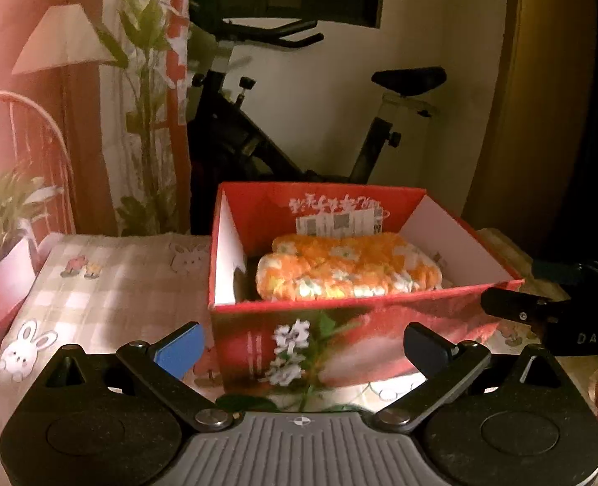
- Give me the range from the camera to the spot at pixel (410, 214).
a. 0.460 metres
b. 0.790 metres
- a
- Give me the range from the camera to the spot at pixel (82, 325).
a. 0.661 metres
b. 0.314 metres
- b
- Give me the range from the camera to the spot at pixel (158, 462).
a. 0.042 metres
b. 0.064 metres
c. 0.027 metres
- a
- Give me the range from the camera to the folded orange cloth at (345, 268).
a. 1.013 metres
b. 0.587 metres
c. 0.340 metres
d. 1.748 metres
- c
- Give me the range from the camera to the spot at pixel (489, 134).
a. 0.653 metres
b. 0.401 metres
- a
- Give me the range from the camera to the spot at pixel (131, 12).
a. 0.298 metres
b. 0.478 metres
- b
